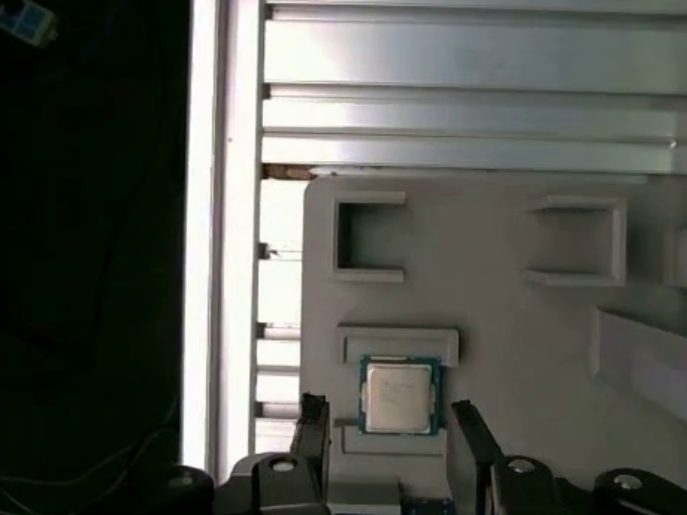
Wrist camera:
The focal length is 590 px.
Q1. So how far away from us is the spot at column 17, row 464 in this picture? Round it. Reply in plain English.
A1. The spot at column 17, row 464 sits about 47 inches away.

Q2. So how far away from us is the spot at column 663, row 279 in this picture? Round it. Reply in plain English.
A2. The spot at column 663, row 279 sits about 11 inches away.

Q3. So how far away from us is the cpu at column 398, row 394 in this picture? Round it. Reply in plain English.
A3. The cpu at column 398, row 394 sits about 11 inches away.

